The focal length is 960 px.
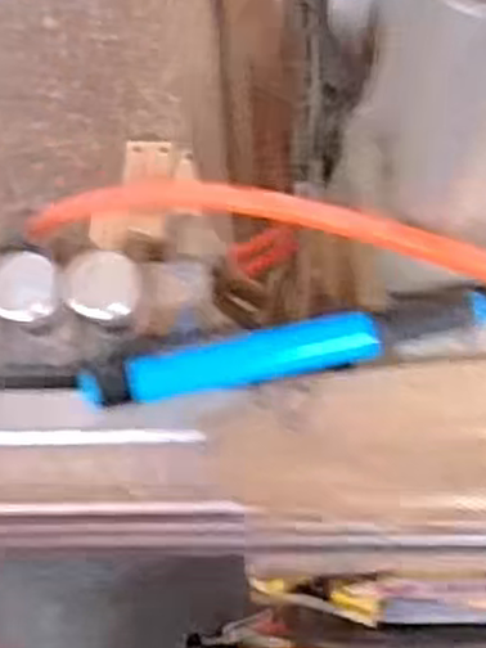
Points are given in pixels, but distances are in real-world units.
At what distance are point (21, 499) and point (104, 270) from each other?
0.225 ft

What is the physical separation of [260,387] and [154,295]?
40mm

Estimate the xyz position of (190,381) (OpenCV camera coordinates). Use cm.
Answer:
(-1.4, 1.5, 25.9)

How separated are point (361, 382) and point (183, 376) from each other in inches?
1.90

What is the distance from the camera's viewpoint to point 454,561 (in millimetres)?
361

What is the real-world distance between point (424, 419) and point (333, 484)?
0.096 ft

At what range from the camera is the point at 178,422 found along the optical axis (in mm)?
260

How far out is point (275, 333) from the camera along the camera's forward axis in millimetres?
261

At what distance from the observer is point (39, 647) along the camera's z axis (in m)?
1.30

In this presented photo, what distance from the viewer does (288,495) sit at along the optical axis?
0.26 meters

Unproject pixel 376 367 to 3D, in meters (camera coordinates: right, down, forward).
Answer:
(0.036, 0.011, 0.262)

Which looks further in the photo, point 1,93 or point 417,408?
point 1,93

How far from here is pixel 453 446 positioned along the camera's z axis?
253 millimetres

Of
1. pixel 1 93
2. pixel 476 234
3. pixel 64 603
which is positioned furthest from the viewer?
pixel 64 603

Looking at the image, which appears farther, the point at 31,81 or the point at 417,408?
the point at 31,81

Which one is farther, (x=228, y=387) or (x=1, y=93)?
(x=1, y=93)

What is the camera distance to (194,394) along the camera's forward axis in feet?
0.85

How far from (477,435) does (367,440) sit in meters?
0.03

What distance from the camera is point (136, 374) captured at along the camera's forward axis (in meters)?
0.26

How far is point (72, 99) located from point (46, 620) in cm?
72.3

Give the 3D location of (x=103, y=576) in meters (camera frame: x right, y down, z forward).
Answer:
(-0.195, 0.351, 1.376)

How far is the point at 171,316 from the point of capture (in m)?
0.27

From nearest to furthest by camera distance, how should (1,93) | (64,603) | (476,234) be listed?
(476,234)
(1,93)
(64,603)
